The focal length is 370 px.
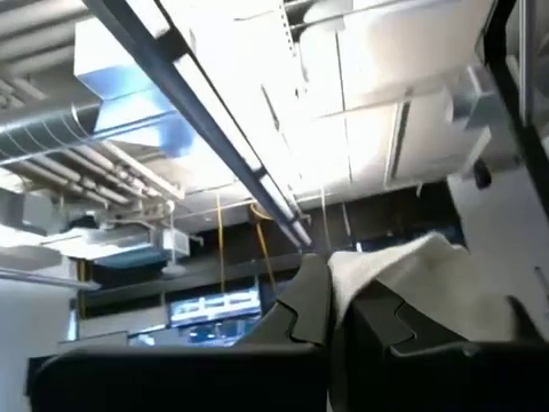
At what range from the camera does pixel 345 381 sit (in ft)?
0.268

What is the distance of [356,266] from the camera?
0.091m

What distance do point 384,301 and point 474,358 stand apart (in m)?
0.039

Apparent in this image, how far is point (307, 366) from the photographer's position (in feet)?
0.113

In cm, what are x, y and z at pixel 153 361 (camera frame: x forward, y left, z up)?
(3.5, 1.1, -1.5)

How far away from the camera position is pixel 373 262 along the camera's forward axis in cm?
9.2

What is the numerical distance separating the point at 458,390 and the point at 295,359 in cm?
1.7

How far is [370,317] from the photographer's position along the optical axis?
0.218ft

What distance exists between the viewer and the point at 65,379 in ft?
0.119

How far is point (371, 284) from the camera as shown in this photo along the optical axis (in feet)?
0.265

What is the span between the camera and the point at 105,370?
0.036 metres

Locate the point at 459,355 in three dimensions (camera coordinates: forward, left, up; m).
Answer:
(0.036, -0.019, -0.015)

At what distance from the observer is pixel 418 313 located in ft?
0.221

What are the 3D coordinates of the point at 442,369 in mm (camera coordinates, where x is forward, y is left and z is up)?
(39, -18, -18)
